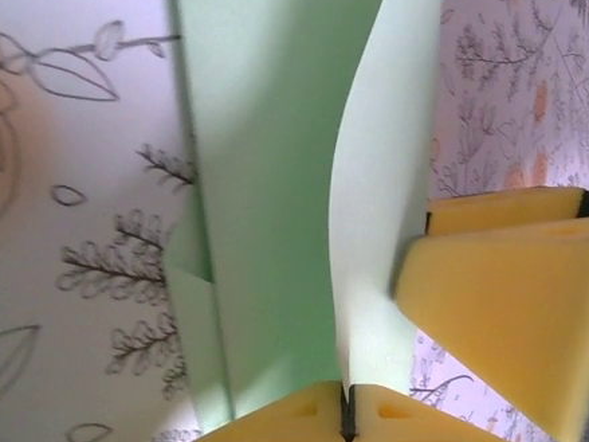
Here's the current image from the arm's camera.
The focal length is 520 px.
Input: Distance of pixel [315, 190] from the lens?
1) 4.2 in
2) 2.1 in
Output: 1) 4.2 in
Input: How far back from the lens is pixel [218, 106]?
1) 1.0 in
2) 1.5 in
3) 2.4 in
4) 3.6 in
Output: 4) 3.6 in
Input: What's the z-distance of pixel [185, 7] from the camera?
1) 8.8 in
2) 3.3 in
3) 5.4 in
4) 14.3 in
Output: 2) 3.3 in
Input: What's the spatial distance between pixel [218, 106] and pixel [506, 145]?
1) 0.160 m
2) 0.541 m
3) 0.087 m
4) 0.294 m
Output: 1) 0.160 m
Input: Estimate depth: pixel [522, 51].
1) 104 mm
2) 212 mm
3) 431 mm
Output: 2) 212 mm
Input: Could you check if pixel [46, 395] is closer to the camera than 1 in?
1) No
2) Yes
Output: 1) No
